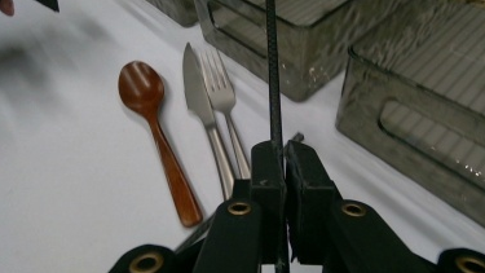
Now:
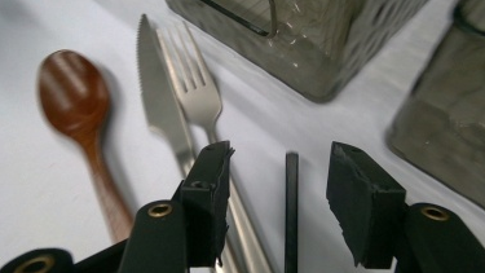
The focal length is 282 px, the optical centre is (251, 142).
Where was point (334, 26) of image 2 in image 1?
[301, 54]
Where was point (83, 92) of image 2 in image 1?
[148, 86]
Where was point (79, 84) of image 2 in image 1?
[146, 82]
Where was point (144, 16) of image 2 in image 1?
[188, 44]
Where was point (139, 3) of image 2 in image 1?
[184, 35]
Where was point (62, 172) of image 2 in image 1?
[131, 134]
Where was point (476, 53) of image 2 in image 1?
[360, 68]
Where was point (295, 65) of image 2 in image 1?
[283, 78]
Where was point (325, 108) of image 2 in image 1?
[301, 105]
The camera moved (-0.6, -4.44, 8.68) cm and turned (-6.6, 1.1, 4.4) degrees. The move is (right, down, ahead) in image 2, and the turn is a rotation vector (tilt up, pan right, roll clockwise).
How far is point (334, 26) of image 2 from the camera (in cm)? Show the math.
In image 1: (301, 54)
Lens distortion: small
With the camera's turn undone = (301, 54) rotated by (6.6, -1.1, -4.4) degrees = (289, 14)
Shift in x = 289 - 334 = -45 px
Pixels from centre = 289 - 251 = 38 px
Depth = (focal length × move right - pixels from centre × move ahead) / shift = (282 × (-0.6) - 38 × 8.68) / (-45) = (-169.2 - 329.84) / (-45) = -499.04 / (-45) = 11.1 cm
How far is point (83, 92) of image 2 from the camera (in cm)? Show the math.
In image 1: (148, 86)
Lens distortion: small
With the camera's turn undone = (148, 86) rotated by (6.6, -1.1, -4.4) degrees = (133, 59)
Shift in x = 133 - 83 = 50 px
Pixels from centre = 133 - 251 = -118 px
Depth = (focal length × move right - pixels from centre × move ahead) / shift = (282 × (-0.6) - (-118) × 8.68) / 50 = (-169.2 - (-1024.24)) / 50 = 855.04 / 50 = 17.1 cm
